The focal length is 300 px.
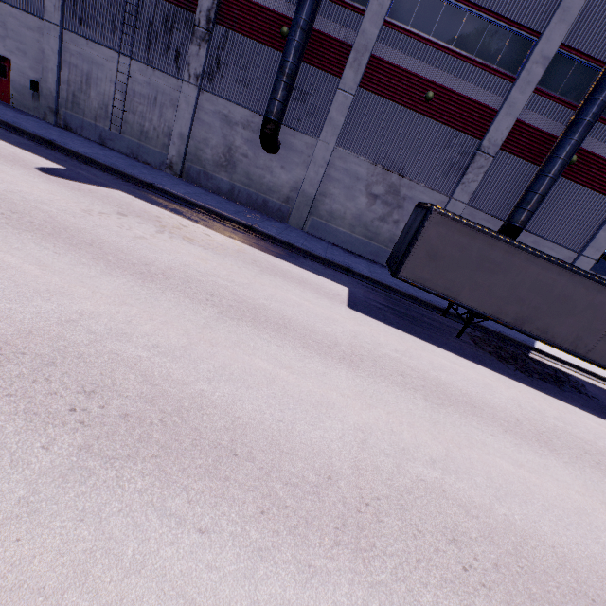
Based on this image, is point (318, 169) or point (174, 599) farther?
point (318, 169)

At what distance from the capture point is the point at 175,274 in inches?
297

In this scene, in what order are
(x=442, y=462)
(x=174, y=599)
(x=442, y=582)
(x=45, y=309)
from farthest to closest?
(x=442, y=462), (x=45, y=309), (x=442, y=582), (x=174, y=599)

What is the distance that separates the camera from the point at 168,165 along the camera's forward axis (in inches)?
711

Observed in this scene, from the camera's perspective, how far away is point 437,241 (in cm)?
1080

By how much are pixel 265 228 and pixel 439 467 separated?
493 inches

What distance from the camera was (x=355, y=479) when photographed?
4164mm

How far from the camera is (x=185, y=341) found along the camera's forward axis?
17.6 feet

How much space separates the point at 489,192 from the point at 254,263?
14.2 m

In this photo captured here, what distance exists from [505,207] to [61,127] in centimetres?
2621

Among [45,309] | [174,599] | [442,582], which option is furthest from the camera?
[45,309]

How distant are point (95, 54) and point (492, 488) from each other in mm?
25112

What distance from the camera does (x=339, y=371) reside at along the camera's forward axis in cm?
645

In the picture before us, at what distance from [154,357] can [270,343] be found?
2.32 m

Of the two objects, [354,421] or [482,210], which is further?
[482,210]

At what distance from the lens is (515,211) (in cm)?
1538

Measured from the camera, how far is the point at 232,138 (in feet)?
56.8

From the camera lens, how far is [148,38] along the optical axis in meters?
16.1

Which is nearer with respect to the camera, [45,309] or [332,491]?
[332,491]

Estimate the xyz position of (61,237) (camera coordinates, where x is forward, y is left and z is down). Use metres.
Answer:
(6.97, 5.56, -1.51)

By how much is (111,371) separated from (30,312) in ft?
5.61

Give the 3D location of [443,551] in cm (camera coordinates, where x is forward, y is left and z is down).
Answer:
(372, -173, 305)

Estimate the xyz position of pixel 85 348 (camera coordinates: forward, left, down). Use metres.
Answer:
(4.37, 3.13, 0.66)
